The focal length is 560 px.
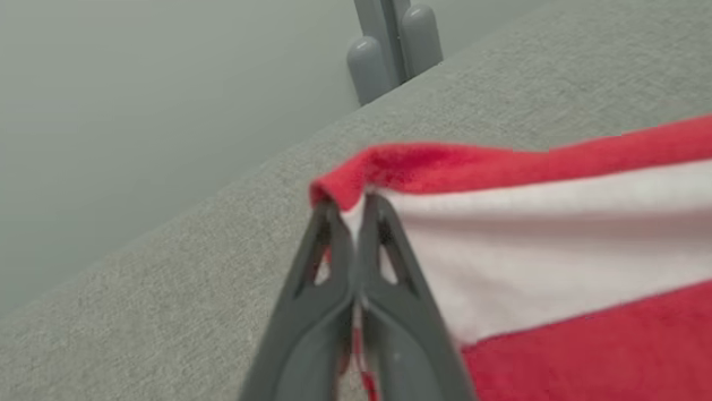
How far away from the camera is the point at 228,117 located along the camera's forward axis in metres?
0.52

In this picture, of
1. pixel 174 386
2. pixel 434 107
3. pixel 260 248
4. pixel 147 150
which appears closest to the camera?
pixel 174 386

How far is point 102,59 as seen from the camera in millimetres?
433

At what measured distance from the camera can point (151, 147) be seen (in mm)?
493

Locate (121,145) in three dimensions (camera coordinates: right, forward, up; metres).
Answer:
(-0.201, 0.478, 0.048)

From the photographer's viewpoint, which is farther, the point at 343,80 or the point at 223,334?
the point at 343,80

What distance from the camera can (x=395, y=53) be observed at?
589 mm

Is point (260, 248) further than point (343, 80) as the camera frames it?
No

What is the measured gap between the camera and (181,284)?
0.719 ft

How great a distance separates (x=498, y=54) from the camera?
0.29 metres

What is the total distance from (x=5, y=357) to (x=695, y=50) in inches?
12.56

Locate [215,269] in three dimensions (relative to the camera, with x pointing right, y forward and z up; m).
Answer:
(-0.055, 0.220, -0.026)

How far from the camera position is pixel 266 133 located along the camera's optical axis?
55.1 cm

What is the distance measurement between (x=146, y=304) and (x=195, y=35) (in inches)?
12.19

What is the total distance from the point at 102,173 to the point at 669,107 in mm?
433

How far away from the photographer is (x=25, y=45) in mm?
399

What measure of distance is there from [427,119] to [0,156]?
35.1 cm

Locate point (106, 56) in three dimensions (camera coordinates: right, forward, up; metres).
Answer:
(-0.196, 0.433, 0.114)

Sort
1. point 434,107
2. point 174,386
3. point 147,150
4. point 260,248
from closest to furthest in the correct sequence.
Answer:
1. point 174,386
2. point 260,248
3. point 434,107
4. point 147,150

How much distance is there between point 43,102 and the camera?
16.76 inches

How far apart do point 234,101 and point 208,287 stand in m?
0.33

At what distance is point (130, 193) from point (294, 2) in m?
0.23
